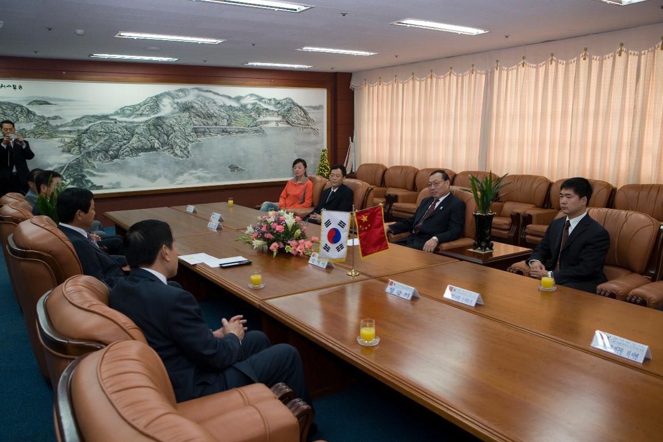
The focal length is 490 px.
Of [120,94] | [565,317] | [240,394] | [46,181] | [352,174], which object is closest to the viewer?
[240,394]

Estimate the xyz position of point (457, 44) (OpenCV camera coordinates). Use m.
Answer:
(1.70, -2.39, 6.61)

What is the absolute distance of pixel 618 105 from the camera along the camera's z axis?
6.05m

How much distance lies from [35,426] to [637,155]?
6.48 meters

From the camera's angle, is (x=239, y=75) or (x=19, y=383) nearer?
(x=19, y=383)

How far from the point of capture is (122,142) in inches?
319

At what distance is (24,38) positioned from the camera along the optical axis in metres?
5.74

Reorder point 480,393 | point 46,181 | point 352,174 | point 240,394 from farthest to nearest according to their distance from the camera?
point 352,174, point 46,181, point 240,394, point 480,393

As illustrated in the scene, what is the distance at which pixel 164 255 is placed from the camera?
214 centimetres

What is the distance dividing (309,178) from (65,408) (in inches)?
232

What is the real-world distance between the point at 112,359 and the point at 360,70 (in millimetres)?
9328

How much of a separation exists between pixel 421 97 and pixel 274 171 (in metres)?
3.11

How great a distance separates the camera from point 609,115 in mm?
6145

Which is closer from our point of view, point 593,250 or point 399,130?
point 593,250

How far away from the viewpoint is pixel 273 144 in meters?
9.52

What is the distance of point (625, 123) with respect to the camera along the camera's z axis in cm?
602

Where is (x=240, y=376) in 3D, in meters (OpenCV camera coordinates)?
(-0.40, 0.68, 2.13)

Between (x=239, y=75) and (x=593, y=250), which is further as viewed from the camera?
(x=239, y=75)

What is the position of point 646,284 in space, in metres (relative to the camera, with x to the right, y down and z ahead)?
(1.94, 0.39, 3.02)

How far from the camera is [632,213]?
3.39 m

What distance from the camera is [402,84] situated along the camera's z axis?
8973 mm

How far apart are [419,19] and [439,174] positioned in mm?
1816

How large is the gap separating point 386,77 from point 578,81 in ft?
12.2
